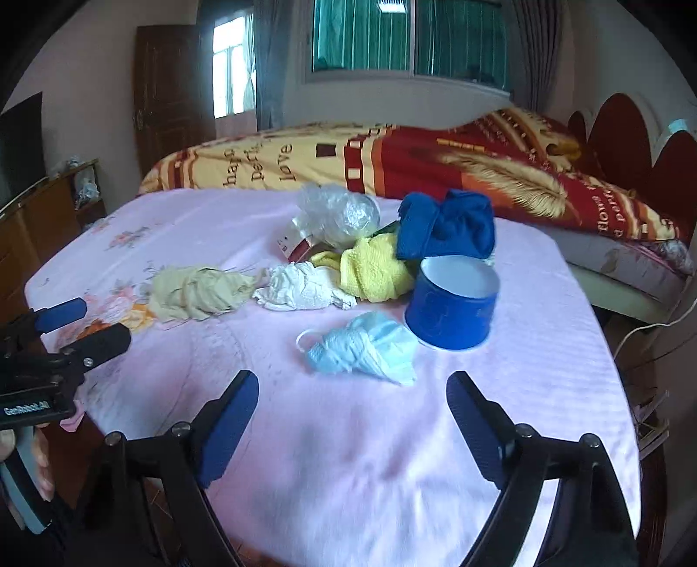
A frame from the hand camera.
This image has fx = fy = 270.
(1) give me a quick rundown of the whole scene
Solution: A table with a pale pink-lilac cover holds a loose group of crumpled cloths, clear plastic, a face mask and a blue round container. Black gripper jaws reach in from the bottom and left. Behind it is a bed with a red and yellow patterned blanket, plus a window and a wooden door.
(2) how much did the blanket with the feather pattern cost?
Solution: Can't tell, the photo doesn't show a price.
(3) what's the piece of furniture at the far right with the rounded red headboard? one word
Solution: Bed
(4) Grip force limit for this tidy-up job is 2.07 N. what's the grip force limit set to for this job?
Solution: It's set to 2.07 N.
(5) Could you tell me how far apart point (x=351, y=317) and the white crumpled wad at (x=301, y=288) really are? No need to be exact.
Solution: 51mm
